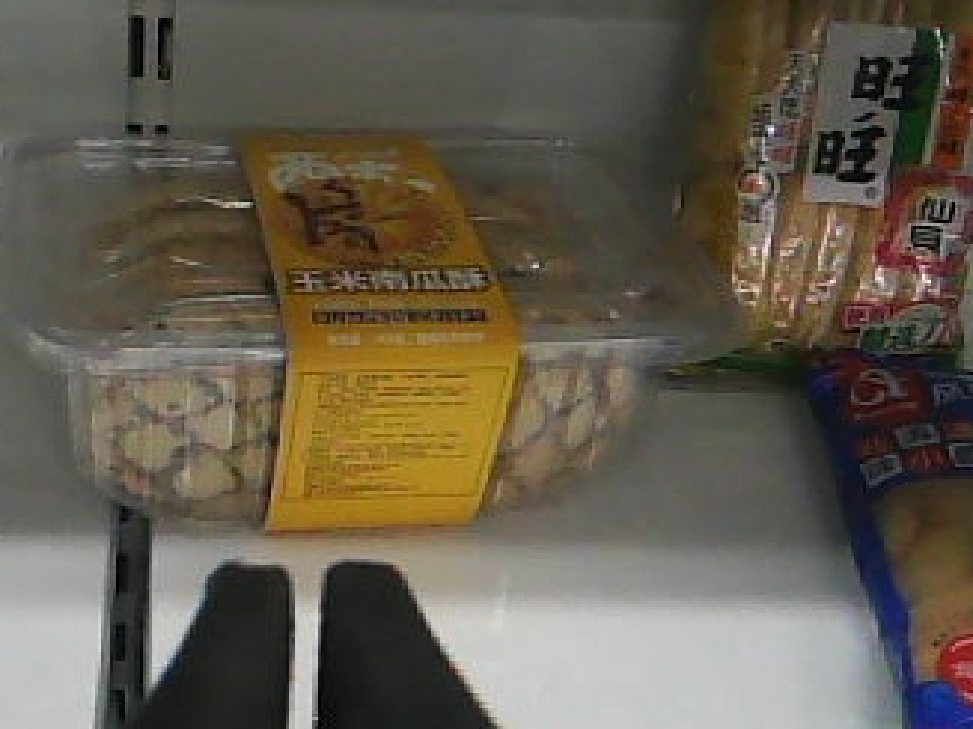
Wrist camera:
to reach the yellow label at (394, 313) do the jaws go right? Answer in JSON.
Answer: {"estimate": true}
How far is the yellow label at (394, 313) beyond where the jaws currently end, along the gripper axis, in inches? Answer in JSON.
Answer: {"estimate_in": 13}
